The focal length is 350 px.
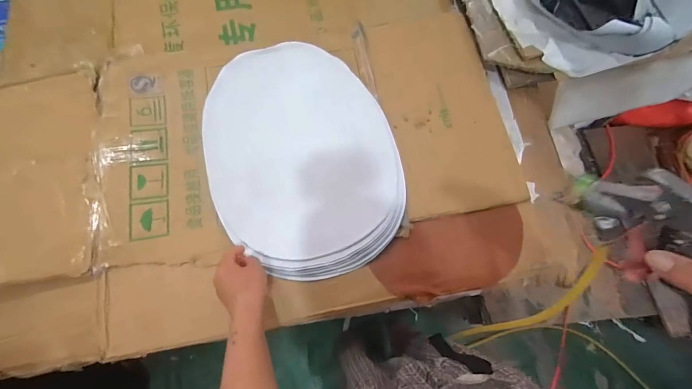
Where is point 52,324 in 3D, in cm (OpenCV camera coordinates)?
(-49.4, 21.8, 58.8)

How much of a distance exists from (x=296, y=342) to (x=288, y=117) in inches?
34.48

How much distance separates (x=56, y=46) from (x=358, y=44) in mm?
656

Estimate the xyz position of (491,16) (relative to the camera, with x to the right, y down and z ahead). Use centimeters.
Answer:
(30.4, -37.2, 73.1)

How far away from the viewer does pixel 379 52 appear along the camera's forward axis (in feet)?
2.50

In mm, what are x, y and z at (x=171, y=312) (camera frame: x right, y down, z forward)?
(-298, 202, 597)

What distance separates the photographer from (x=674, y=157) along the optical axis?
1.28 metres

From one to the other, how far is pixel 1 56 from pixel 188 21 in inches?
16.51

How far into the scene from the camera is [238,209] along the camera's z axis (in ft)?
2.07

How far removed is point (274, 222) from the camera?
0.62 meters

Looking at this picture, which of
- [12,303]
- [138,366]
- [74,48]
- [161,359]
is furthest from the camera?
[161,359]

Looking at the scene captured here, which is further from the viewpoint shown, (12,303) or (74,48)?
(74,48)

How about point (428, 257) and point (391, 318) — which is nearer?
point (428, 257)

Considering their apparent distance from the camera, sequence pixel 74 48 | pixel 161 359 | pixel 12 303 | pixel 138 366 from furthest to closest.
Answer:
pixel 161 359 > pixel 138 366 > pixel 74 48 > pixel 12 303

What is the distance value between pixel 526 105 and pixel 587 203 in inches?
20.95

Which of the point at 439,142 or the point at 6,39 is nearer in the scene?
the point at 439,142

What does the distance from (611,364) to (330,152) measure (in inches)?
51.56

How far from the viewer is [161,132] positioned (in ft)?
2.28

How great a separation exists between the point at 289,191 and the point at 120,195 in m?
0.31

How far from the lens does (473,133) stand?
2.297ft

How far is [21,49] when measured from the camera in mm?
785

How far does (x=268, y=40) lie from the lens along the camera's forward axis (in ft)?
2.62

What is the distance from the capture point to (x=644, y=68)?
0.76m
